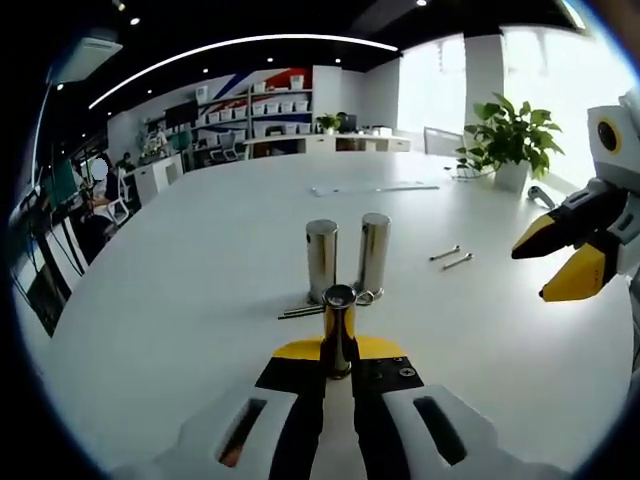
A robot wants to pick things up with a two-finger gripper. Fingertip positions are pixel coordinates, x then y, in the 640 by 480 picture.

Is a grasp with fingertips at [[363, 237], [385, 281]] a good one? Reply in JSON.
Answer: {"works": true}

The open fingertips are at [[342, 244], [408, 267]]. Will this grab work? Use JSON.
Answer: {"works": true}

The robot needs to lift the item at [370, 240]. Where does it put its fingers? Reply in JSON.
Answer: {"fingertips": [[344, 253], [400, 260]]}

